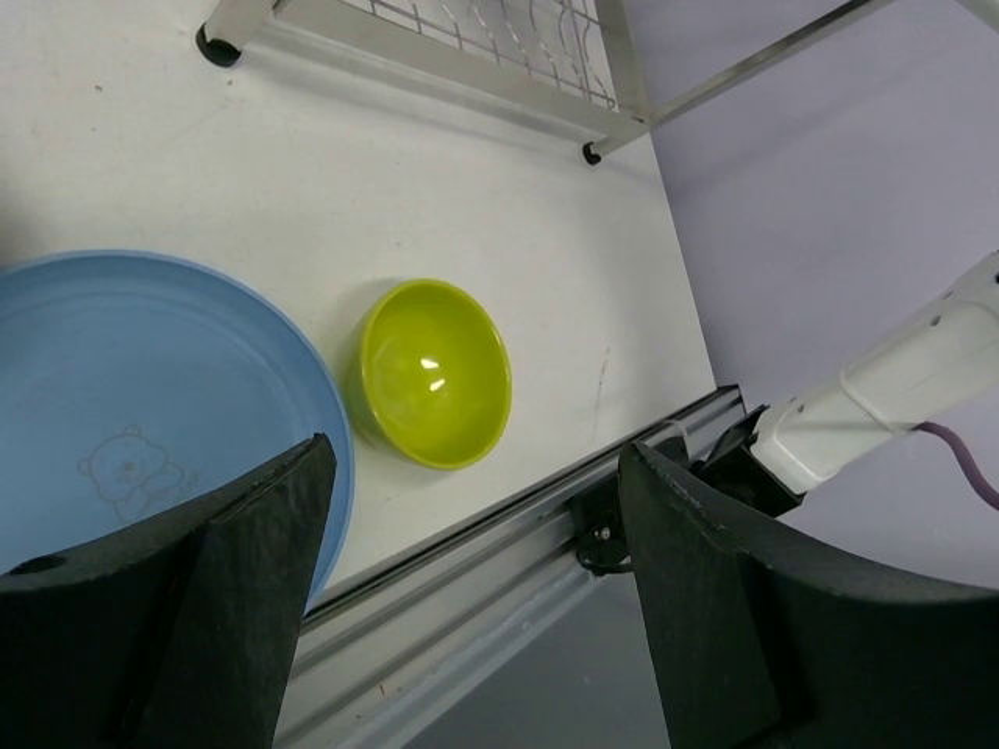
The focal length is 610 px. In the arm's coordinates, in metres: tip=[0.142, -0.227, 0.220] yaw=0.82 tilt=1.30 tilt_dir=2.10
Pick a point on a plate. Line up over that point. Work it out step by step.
Plate: at (141, 406)
Where the gripper would land: (161, 499)
Gap right in the picture ≈ -0.018 m
Gap up in the picture ≈ 0.041 m
Picture right, in the arm's axes = (cos(yaw), sin(yaw)) = (cos(0.82), sin(0.82)) = (0.682, 0.731)
Picture up, in the arm's axes = (-sin(yaw), cos(yaw)) = (-0.731, 0.682)
Move = gap right · picture right + gap up · picture up = -0.018 · (0.682, 0.731) + 0.041 · (-0.731, 0.682) = (-0.042, 0.015) m
Goal = tip + move = (0.142, -0.227) + (-0.042, 0.015) = (0.100, -0.212) m
Distance to move = √((-0.042)² + 0.015²) = 0.045 m
Lined up already (within 0.02 m)? 0.045 ≥ 0.02, so no
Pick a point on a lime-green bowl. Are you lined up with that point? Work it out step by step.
Lime-green bowl: at (436, 375)
Where the gripper would land: (161, 499)
Gap right in the picture ≈ 0.146 m
Gap up in the picture ≈ 0.091 m
Picture right, in the arm's axes = (cos(yaw), sin(yaw)) = (cos(0.82), sin(0.82)) = (0.682, 0.731)
Picture up, in the arm's axes = (-sin(yaw), cos(yaw)) = (-0.731, 0.682)
Move = gap right · picture right + gap up · picture up = 0.146 · (0.682, 0.731) + 0.091 · (-0.731, 0.682) = (0.033, 0.169) m
Goal = tip + move = (0.142, -0.227) + (0.033, 0.169) = (0.175, -0.058) m
Distance to move = √(0.033² + 0.169²) = 0.172 m
Lined up (within 0.02 m)? 0.172 ≥ 0.02, so no
